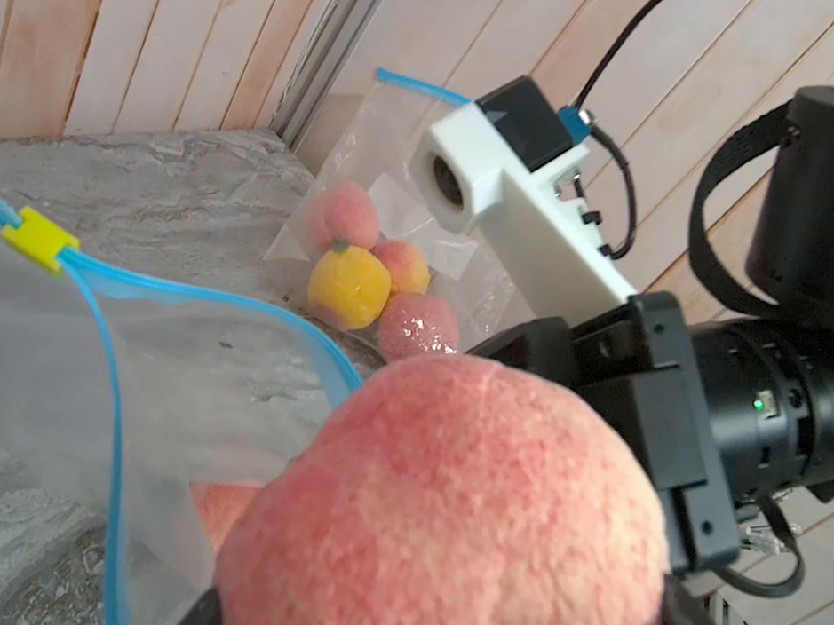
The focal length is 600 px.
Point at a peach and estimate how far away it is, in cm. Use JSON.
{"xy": [444, 566], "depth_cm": 7.7}
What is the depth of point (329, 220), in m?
0.549
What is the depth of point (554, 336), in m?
0.176
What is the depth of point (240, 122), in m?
0.694
